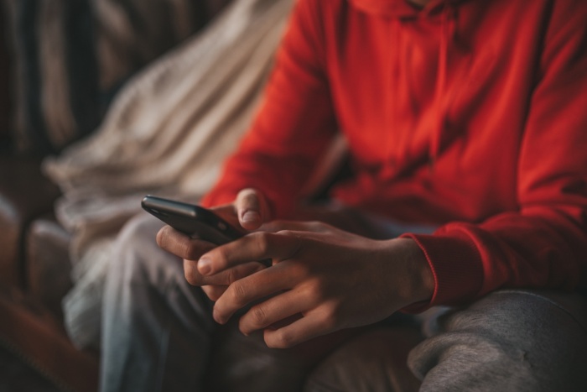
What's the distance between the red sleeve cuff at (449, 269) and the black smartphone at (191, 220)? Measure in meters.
Roughly 0.215 meters.
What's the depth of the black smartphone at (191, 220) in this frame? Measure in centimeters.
The black smartphone at (191, 220) sits about 64.3 centimeters away.
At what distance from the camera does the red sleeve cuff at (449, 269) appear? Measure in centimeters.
That's 68.7 centimeters.
